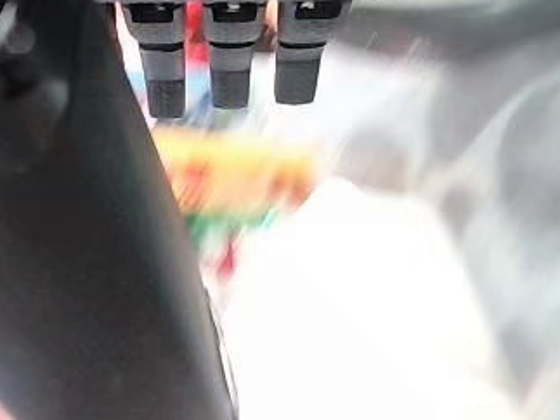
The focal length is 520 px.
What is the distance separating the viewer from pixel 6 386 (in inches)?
2.75

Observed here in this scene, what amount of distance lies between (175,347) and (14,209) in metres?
0.038

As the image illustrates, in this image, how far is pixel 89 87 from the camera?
0.174ft

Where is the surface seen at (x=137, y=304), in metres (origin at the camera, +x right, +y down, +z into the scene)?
(-0.020, 0.013, 0.071)

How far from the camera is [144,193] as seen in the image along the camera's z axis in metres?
0.066

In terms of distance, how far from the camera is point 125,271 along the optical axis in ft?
0.220

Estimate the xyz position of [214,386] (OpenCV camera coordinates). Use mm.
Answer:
(-12, 30, 94)

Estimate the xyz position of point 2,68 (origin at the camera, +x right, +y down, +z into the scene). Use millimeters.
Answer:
(-26, -13, 44)

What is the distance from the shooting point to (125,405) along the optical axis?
3.16 inches

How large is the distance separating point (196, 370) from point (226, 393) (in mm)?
17

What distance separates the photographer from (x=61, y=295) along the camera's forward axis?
61mm

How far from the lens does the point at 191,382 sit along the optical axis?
0.088 meters

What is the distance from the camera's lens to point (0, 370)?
2.64 inches

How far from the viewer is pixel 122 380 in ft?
0.251
